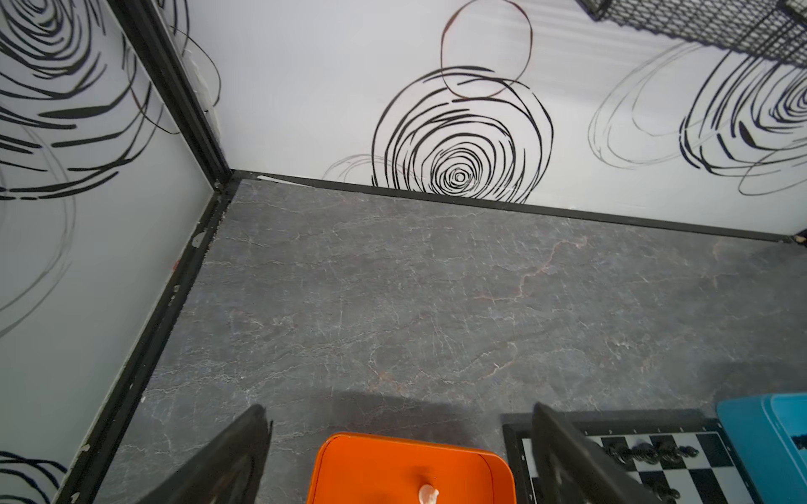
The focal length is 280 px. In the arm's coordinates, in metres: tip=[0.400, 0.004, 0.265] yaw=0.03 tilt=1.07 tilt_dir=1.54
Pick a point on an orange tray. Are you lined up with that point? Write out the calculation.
Orange tray: at (368, 469)
Spot straight below the gripper: (373, 450)
Offset right in the picture ≈ -0.004 m
Offset up in the picture ≈ -0.016 m
Picture right, in the arm's axes = (cos(yaw), sin(yaw)) = (cos(0.03), sin(0.03)) = (1.000, 0.030)
Picture up, in the arm's axes = (-sin(yaw), cos(yaw)) = (-0.030, 1.000)
Move = offset right × picture right + offset up × picture up = -0.004 × (1.000, 0.030) + (-0.016) × (-0.030, 1.000) = (-0.004, -0.016) m
Goal = tip + move = (0.400, 0.004) + (-0.004, -0.016) = (0.396, -0.012) m
Length of the move = √((-0.004)² + (-0.016)²) = 0.016 m
Lined up (within 0.02 m)? 0.016 < 0.02, so yes
